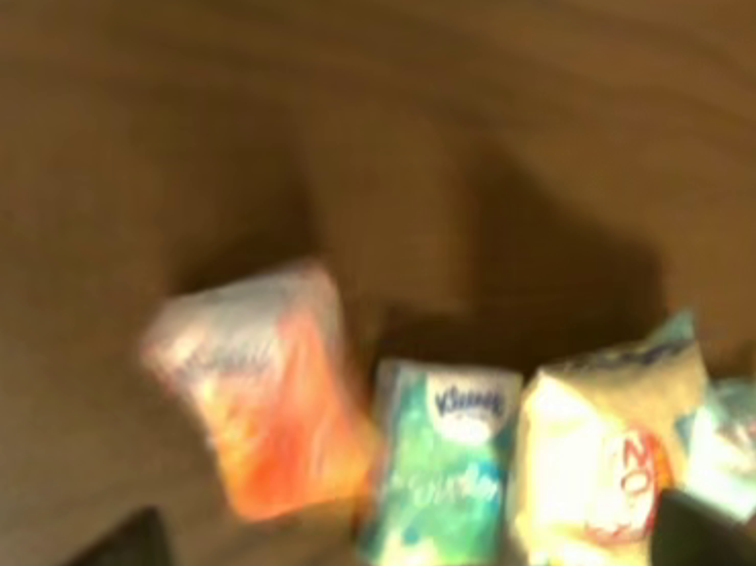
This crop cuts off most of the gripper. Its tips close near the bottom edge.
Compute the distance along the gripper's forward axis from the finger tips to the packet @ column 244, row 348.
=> 3.8 inches
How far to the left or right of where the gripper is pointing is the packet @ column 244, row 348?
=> 1.7 inches to the left
